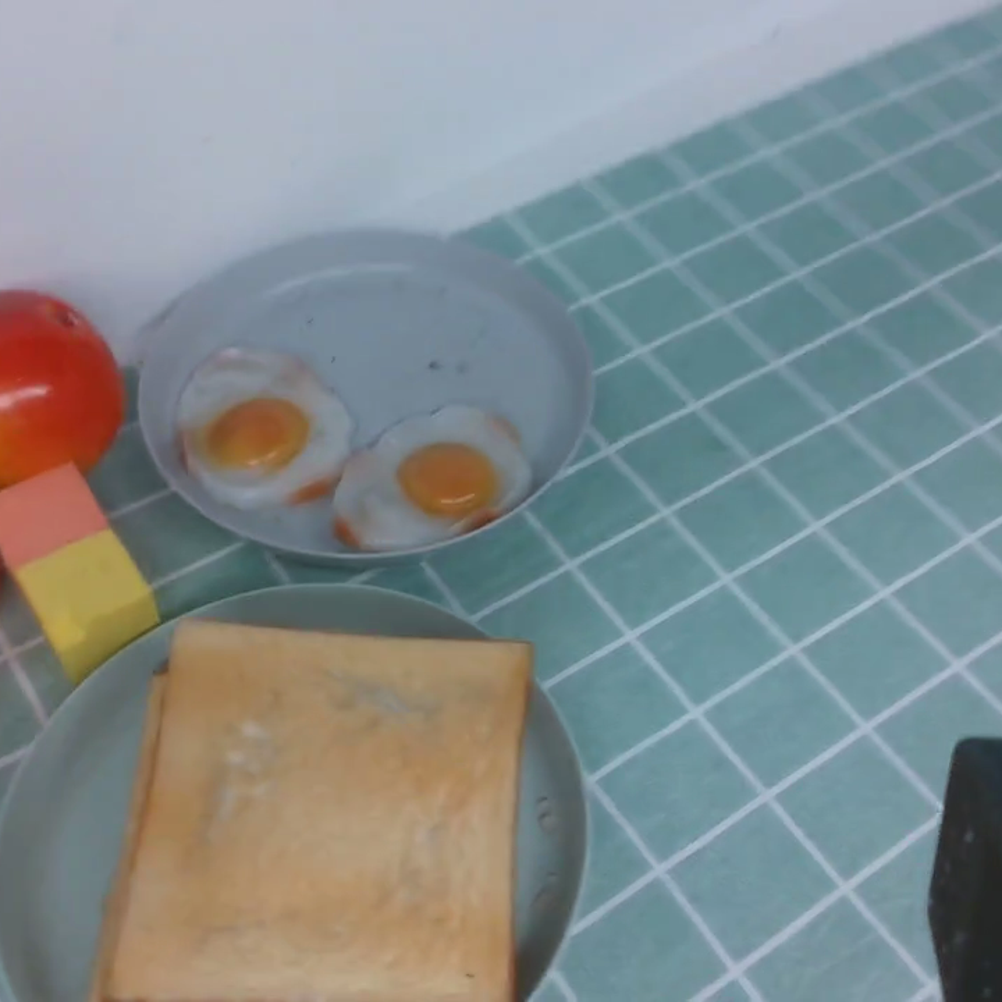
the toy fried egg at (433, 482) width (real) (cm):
8.2
